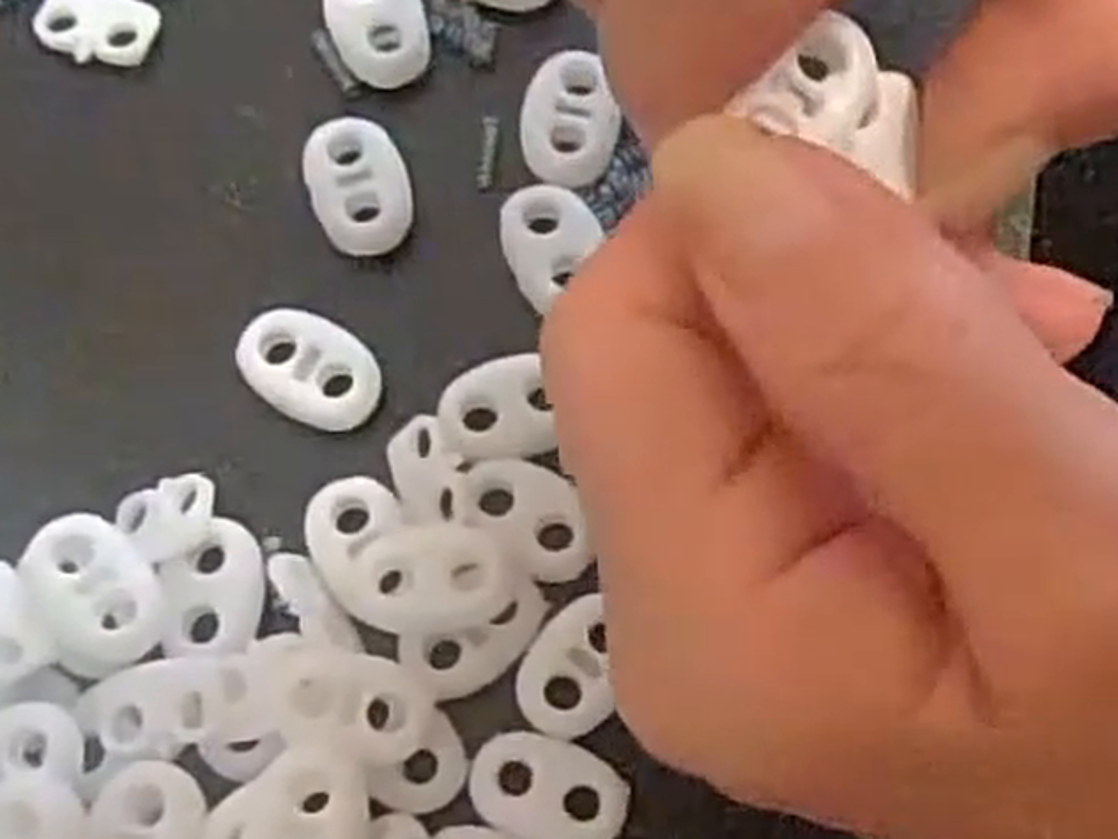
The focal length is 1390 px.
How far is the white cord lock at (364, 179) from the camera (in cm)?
21.7
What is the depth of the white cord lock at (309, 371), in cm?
20.8
